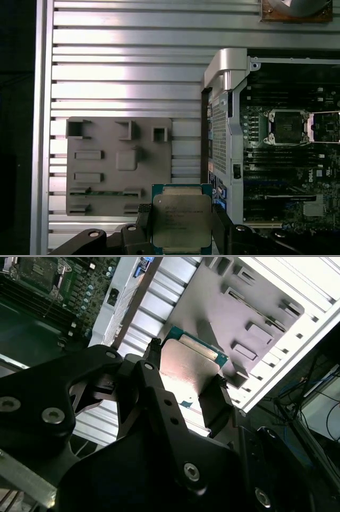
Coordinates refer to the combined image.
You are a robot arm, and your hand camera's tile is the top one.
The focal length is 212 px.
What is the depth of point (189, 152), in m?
0.451
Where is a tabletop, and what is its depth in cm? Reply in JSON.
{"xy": [133, 52], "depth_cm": 45.7}
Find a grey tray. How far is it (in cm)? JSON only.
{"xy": [101, 137], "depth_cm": 44.3}
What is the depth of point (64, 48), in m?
0.455
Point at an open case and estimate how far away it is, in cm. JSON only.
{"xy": [229, 60], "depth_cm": 28.6}
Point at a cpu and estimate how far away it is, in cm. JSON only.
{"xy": [181, 222], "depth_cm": 15.0}
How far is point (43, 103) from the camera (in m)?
0.452
